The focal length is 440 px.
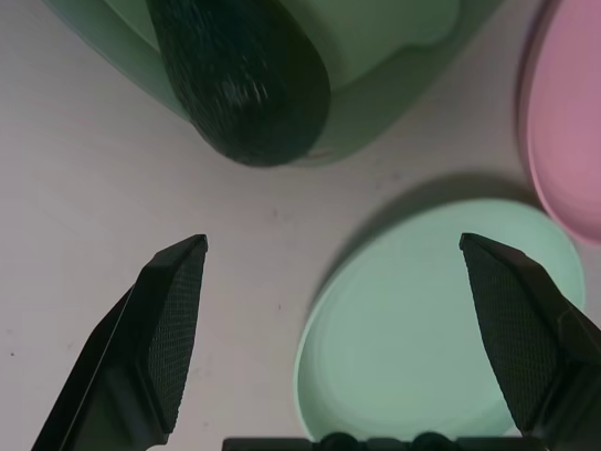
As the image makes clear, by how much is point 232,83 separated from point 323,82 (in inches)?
1.55

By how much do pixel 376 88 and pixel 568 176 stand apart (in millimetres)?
128

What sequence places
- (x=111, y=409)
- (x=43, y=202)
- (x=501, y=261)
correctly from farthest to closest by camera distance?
(x=43, y=202)
(x=501, y=261)
(x=111, y=409)

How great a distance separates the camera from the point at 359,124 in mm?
219

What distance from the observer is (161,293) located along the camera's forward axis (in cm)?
9.3

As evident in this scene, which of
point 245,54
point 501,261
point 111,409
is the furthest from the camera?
point 245,54

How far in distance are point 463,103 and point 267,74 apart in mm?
124

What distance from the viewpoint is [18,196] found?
200mm

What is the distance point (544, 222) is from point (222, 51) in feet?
0.647

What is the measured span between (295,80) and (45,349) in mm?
192

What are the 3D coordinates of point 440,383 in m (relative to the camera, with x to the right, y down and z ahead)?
(0.092, 0.104, 0.287)

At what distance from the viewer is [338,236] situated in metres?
0.238

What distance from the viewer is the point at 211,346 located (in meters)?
0.245

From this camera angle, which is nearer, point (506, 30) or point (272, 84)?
point (272, 84)

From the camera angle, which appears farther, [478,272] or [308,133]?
[308,133]

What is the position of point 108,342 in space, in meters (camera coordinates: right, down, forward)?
(-0.036, 0.022, 0.081)

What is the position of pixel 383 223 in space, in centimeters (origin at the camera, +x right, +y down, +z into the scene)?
(4.6, -0.1, 24.1)

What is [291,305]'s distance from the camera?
0.247m

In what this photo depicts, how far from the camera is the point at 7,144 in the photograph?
19.1 cm

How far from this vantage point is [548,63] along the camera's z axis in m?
0.224

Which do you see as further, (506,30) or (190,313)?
(506,30)

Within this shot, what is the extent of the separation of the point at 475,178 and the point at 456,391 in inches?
5.79

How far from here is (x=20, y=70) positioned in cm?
18.2
